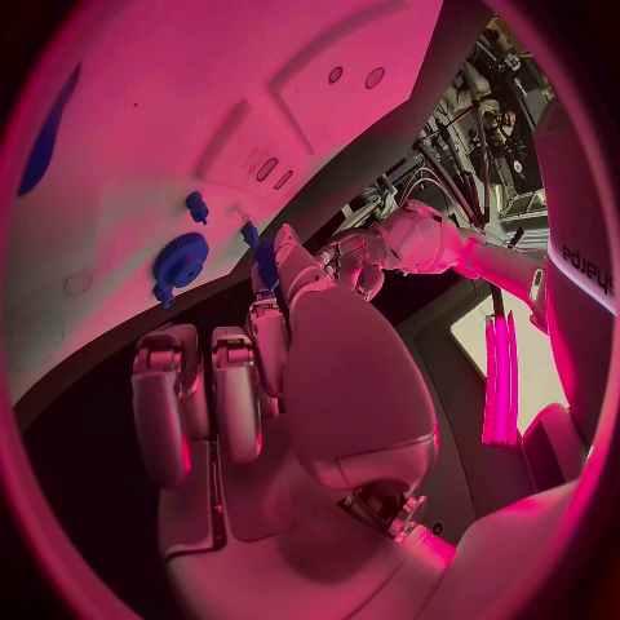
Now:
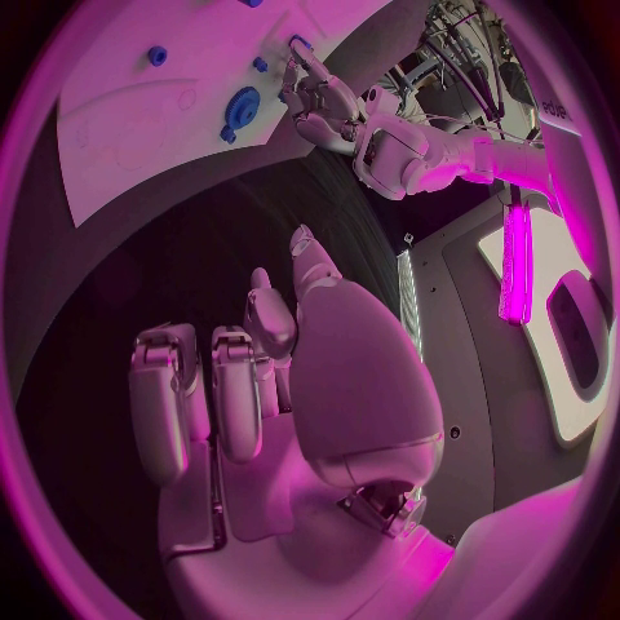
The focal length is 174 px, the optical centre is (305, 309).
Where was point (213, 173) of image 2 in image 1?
[156, 318]
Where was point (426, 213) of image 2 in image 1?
[398, 302]
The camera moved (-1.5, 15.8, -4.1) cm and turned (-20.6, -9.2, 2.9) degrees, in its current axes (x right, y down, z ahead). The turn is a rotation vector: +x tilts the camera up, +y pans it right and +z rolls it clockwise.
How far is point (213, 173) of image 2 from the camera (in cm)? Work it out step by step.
Same point in image 1: (156, 318)
Lens distortion: too large to triangulate
Depth by eye ~ 28.2 cm
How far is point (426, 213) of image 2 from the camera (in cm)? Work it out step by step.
Same point in image 1: (398, 302)
Lens distortion: too large to triangulate
Depth by eye ~ 217.0 cm
